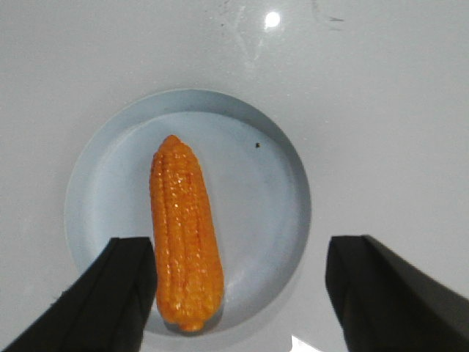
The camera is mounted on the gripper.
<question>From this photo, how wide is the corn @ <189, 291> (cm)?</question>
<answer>I'd say 4.1 centimeters.</answer>
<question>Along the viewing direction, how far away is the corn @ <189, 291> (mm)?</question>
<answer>Roughly 235 millimeters from the viewpoint.</answer>
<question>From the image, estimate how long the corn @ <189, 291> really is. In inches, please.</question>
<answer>Maybe 5.1 inches.</answer>
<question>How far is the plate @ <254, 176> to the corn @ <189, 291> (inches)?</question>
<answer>It's about 3.9 inches.</answer>
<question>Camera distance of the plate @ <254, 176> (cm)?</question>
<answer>28.4 centimeters, roughly.</answer>
